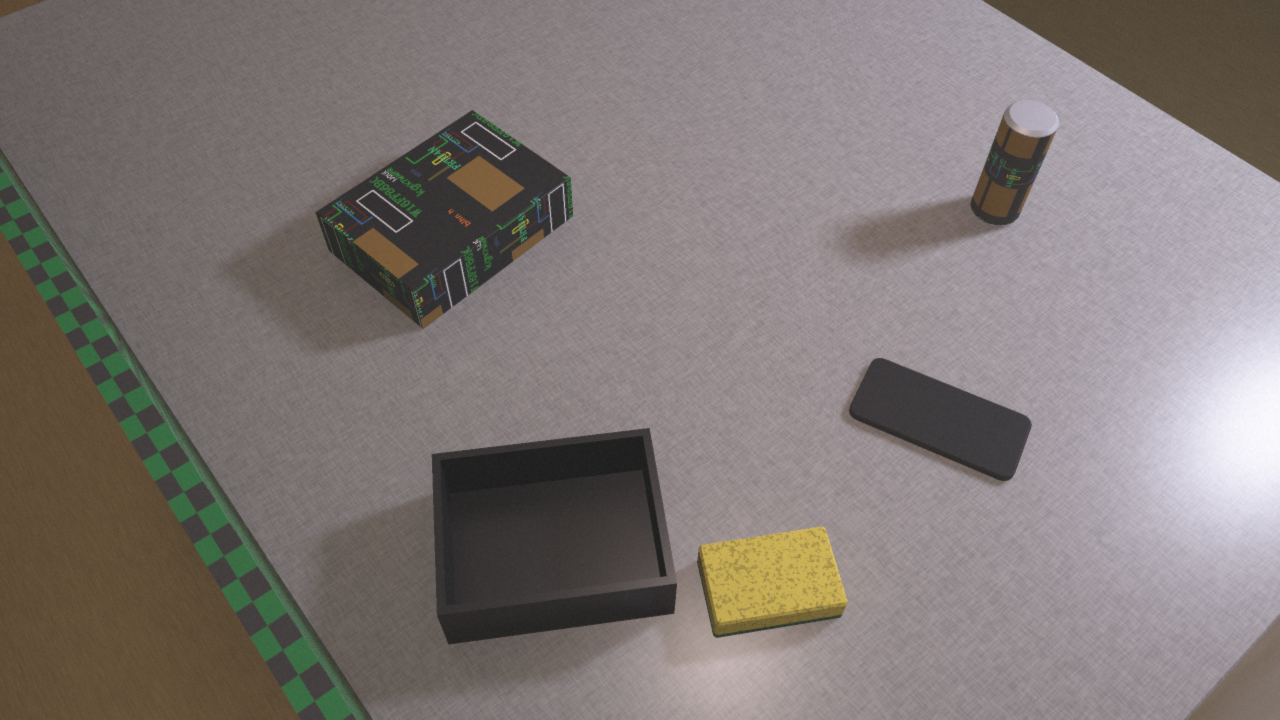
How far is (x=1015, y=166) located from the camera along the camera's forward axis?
3.411 feet

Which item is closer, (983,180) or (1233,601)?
(1233,601)

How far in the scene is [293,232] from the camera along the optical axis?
1100 mm

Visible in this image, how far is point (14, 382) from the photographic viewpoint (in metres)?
1.95

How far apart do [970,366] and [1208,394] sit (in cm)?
22.4

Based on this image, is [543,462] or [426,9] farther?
[426,9]

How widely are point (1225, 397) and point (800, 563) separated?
0.47 m

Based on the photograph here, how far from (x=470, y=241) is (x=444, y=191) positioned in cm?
7.6

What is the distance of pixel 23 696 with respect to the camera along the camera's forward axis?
1604 mm

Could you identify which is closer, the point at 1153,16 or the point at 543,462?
the point at 543,462

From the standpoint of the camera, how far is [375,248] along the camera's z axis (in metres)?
1.01

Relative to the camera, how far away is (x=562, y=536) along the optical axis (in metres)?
0.89

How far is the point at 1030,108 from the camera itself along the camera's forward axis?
102.3cm

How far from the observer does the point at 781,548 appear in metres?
0.86

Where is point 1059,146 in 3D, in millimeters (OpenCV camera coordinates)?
(481, -245, 1187)

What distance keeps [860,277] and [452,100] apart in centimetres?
52.6

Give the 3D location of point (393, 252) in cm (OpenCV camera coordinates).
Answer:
(-24.0, -10.5, 100.6)
